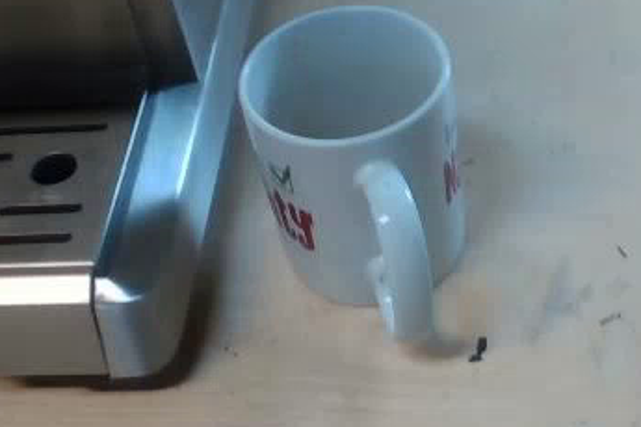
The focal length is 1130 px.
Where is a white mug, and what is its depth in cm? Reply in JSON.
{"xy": [348, 153], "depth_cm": 41.1}
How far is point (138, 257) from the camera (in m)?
0.440
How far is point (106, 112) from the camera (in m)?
0.490
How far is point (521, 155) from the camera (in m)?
0.533
